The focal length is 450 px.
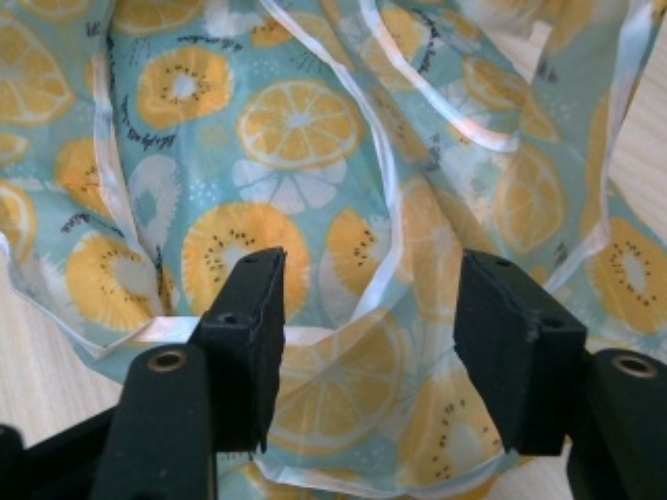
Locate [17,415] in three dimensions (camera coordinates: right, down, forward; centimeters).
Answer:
(-14.3, 7.5, 20.2)

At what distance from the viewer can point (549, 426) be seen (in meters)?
0.073

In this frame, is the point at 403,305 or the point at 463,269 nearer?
the point at 463,269

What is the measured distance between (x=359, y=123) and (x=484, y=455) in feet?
0.436

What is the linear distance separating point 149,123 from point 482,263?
159 millimetres

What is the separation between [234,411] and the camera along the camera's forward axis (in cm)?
7.4

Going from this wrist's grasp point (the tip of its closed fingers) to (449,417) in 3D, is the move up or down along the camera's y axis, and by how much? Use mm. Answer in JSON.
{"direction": "down", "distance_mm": 53}

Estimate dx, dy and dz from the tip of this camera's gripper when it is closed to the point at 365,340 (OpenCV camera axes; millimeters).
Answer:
(4, 24, 38)

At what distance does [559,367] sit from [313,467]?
4.29 inches

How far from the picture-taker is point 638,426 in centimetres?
5.5

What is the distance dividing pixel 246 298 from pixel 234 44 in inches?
6.44

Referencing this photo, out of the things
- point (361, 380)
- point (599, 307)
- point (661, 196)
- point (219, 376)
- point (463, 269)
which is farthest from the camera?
point (661, 196)

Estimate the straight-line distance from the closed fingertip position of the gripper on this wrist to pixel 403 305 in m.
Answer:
0.048

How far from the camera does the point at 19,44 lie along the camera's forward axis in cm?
18.9

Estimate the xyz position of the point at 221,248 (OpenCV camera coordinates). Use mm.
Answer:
(-39, 0, 157)

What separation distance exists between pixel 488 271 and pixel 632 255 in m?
0.138

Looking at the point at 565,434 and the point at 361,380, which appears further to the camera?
the point at 361,380

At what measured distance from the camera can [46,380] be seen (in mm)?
208

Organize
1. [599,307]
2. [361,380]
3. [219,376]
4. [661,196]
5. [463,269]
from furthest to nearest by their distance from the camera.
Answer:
[661,196], [599,307], [361,380], [463,269], [219,376]

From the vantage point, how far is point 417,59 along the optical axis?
23.7 centimetres

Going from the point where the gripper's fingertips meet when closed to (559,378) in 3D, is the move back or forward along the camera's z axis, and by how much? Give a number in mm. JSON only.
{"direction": "back", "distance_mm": 41}

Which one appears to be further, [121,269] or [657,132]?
[657,132]

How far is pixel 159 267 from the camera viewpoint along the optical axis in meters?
0.171

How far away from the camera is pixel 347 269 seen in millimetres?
158

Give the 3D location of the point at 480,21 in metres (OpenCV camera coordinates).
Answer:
(0.087, -0.135, 0.267)

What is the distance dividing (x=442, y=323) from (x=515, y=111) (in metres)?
0.114

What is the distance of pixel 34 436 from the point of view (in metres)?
0.197
